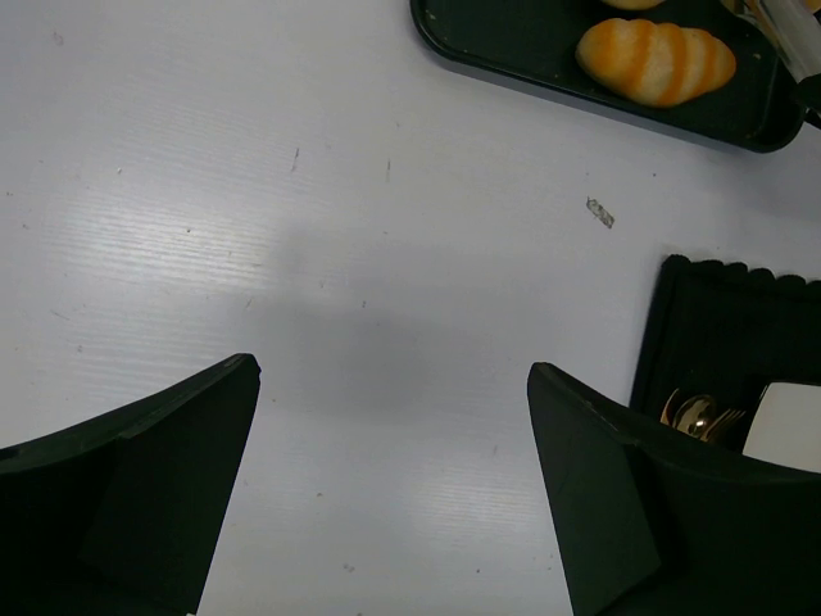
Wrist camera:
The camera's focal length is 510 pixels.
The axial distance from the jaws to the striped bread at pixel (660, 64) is 290 millimeters.
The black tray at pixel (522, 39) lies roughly 325 millimeters from the fingertips.
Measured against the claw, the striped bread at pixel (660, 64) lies right.
